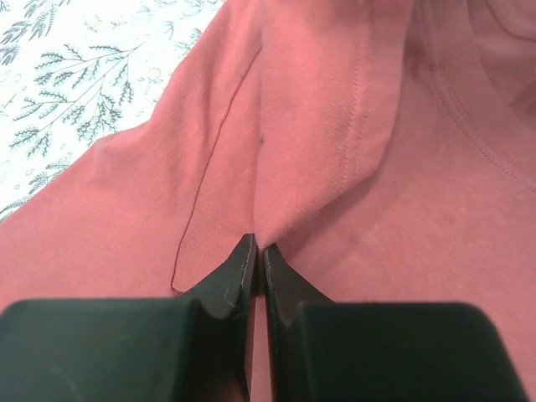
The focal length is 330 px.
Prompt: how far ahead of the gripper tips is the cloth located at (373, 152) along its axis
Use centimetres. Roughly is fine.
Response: 3 centimetres

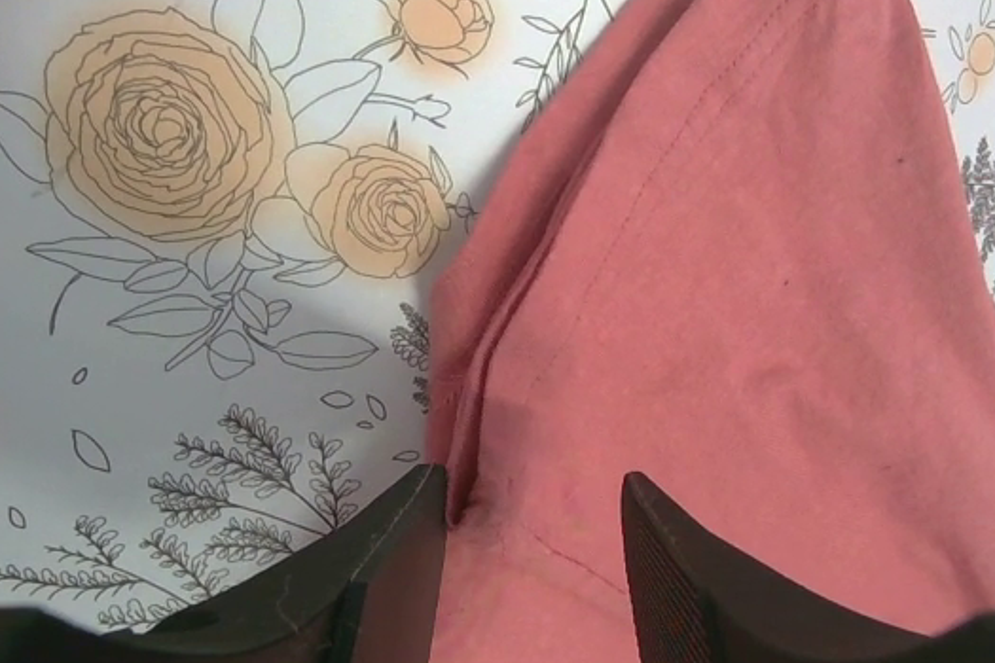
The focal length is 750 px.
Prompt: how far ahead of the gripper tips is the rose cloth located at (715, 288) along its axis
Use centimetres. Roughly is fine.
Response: 6 centimetres

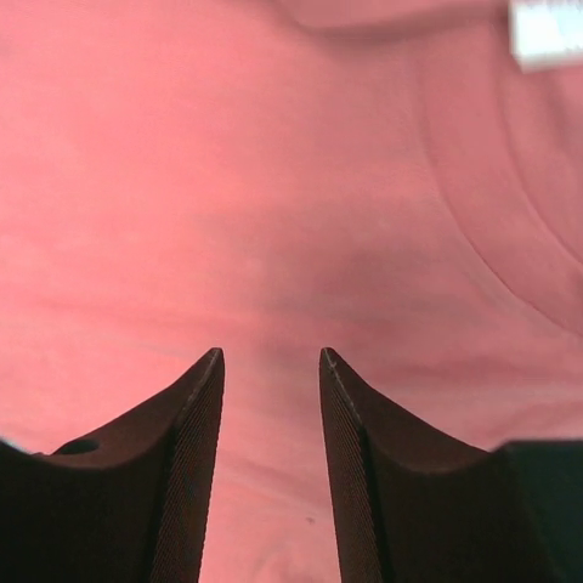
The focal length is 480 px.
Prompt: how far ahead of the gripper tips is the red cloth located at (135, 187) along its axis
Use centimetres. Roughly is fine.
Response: 6 centimetres

